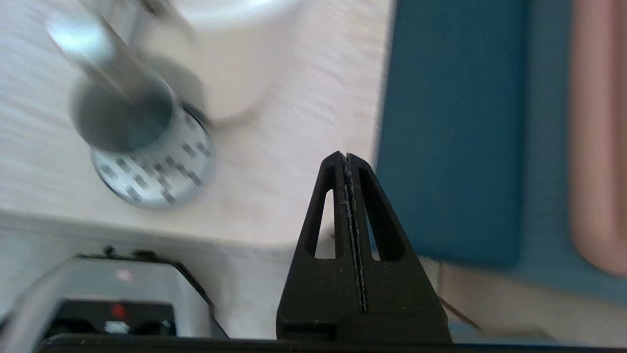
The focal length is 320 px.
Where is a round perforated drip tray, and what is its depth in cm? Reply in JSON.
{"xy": [157, 175], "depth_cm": 35.5}
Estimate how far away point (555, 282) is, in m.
0.840
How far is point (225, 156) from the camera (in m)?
0.423
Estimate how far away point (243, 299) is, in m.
1.142
